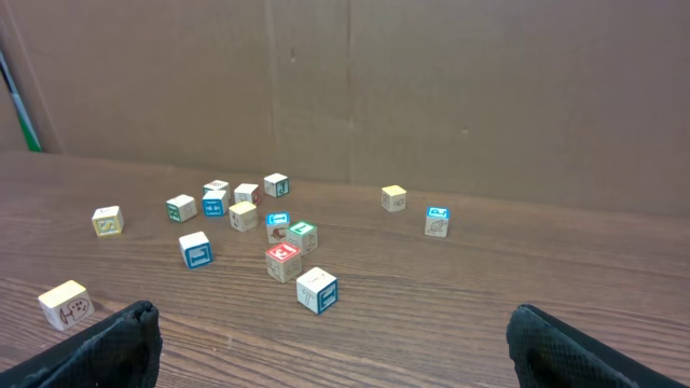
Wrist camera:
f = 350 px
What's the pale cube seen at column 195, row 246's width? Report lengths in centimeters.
Around 3.1 centimeters across.
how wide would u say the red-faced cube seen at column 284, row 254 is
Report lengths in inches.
I'd estimate 1.5 inches.
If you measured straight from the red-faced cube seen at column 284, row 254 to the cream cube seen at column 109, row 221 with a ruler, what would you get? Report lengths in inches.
I get 11.0 inches.
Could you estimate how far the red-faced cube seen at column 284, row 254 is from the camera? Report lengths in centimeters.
Approximately 39.8 centimeters.
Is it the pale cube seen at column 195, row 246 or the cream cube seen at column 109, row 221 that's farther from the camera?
That would be the cream cube.
